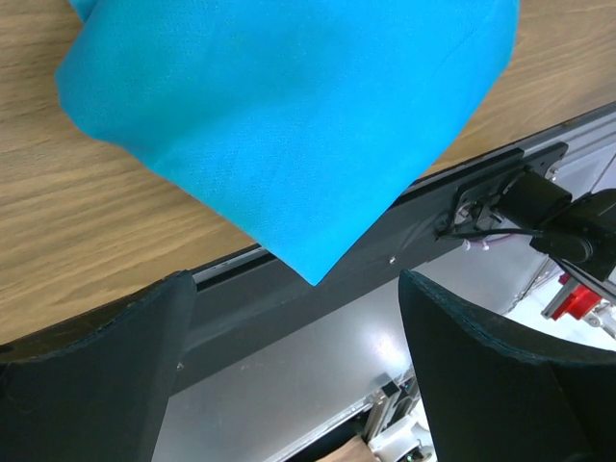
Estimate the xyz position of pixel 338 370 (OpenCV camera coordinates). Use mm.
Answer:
(41, 198, 558)

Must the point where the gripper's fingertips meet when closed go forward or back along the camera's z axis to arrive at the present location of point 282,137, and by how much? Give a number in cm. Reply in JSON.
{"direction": "forward", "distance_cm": 3.3}

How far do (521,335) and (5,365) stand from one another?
0.10 m

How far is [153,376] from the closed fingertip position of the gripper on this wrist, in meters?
0.06

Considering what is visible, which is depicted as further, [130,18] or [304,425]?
[304,425]

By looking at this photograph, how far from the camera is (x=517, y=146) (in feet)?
1.38

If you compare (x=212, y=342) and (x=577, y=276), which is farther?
(x=577, y=276)

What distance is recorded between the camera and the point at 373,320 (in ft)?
1.67

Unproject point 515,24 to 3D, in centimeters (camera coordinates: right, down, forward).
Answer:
(12.6, -13.1, 23.0)

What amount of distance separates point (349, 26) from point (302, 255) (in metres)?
0.12

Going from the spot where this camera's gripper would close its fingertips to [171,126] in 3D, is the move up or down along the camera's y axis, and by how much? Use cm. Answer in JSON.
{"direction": "up", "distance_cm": 6.1}

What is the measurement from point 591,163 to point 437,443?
2.116ft

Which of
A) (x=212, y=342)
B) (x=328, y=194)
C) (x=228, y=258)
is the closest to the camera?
(x=328, y=194)

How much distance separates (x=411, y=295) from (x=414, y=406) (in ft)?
2.99

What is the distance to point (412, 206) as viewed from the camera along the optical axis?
0.38 meters

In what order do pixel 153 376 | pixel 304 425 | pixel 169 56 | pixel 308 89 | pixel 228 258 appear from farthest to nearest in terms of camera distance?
1. pixel 304 425
2. pixel 228 258
3. pixel 308 89
4. pixel 169 56
5. pixel 153 376

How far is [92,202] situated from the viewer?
198mm

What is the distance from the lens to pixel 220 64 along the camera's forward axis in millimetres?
148

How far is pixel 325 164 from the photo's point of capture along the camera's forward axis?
0.20 m

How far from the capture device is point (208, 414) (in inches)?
16.59

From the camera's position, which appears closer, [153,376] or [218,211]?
[153,376]

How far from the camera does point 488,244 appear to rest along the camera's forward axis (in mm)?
551

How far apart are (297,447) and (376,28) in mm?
730

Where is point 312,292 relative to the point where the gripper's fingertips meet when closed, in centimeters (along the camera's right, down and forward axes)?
(0.7, 3.9, 22.6)

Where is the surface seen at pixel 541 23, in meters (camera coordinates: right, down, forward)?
(0.188, -0.174, 0.304)

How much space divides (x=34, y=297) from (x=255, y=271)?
149mm

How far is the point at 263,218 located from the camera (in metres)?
0.20
